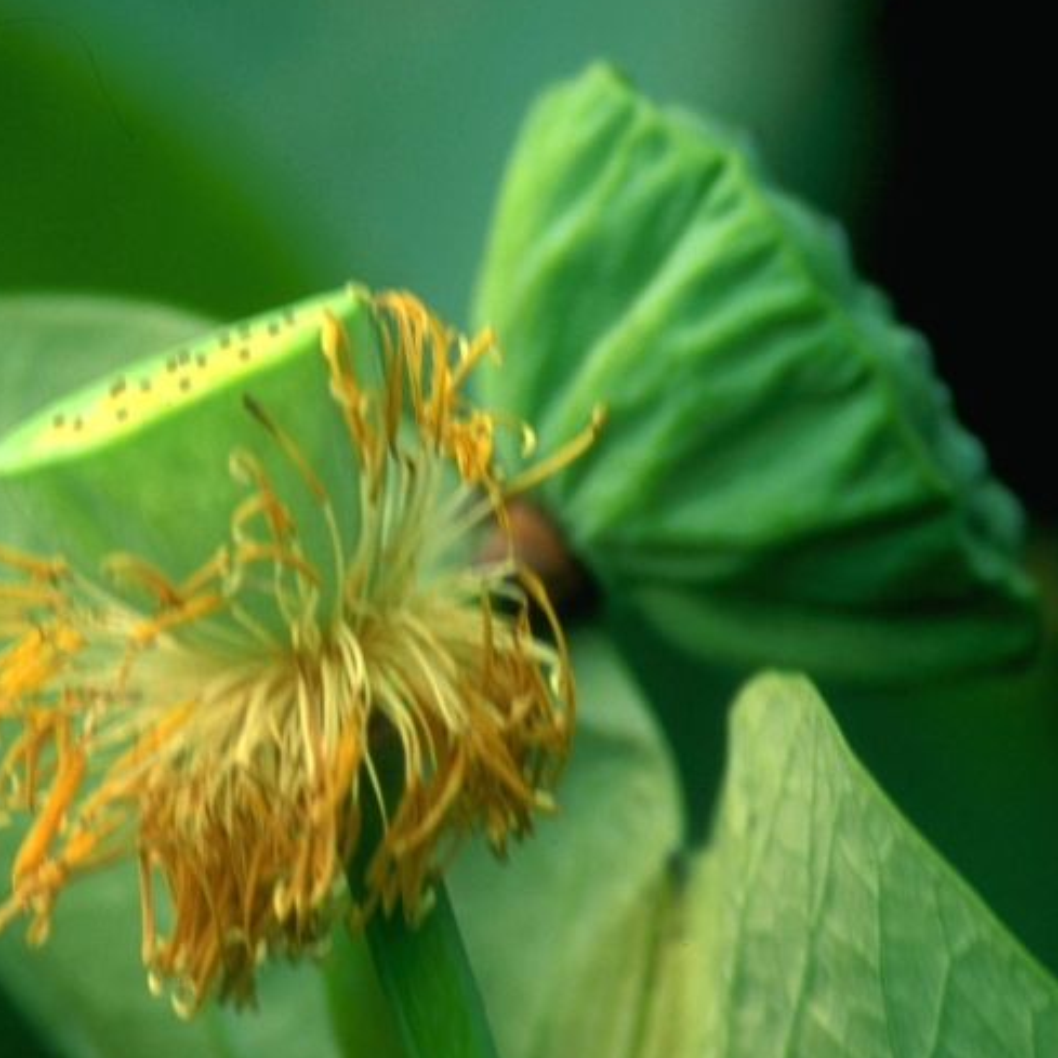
the green seed pod at (x=202, y=442) width across ... 4 cm
